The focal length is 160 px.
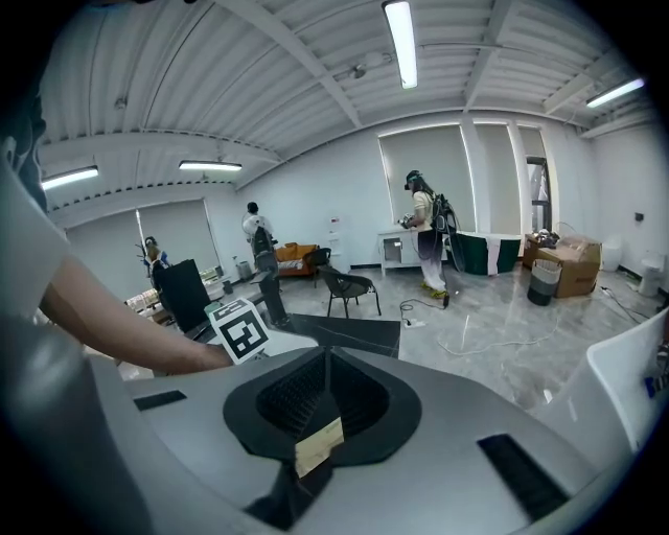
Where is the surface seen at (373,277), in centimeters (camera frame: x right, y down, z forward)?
(73.4, 16.8, 273.4)

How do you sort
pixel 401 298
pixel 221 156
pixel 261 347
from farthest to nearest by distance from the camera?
pixel 221 156
pixel 401 298
pixel 261 347

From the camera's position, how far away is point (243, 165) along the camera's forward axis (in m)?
3.076

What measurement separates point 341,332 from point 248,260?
4771 mm

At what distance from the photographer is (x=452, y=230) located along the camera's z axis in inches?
58.67

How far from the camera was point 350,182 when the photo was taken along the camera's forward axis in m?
2.870

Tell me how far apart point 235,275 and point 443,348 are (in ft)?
15.810

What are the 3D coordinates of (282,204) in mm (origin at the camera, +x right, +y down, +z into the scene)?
(-1196, -1547, 3595)

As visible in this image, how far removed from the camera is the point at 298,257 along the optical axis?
11.763 feet

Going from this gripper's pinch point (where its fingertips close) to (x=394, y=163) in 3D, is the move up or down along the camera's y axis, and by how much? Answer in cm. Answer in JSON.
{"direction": "up", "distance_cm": 197.9}

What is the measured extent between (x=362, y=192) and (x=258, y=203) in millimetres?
2759

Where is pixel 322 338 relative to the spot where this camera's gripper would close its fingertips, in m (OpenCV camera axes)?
(-0.020, 0.146, 0.320)

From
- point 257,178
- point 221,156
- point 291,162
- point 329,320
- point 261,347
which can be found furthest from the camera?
point 257,178

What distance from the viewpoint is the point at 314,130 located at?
7.934 ft

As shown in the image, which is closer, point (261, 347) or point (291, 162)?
point (261, 347)

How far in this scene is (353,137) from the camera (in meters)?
2.537

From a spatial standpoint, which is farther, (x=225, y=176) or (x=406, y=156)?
(x=225, y=176)

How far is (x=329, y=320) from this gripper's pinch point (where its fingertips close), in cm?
41.1

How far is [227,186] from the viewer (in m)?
3.726

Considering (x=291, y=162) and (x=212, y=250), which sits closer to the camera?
(x=291, y=162)

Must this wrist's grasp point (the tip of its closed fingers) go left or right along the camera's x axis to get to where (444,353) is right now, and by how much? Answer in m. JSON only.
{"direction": "right", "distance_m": 0.878}

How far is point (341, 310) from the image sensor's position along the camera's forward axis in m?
1.932

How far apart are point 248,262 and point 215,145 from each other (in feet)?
10.228

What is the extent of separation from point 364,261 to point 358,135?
8.373 feet

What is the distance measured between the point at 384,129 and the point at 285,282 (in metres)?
3.672

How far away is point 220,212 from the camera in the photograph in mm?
3678

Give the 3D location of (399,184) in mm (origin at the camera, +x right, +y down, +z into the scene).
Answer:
(1250, -1544, 2593)
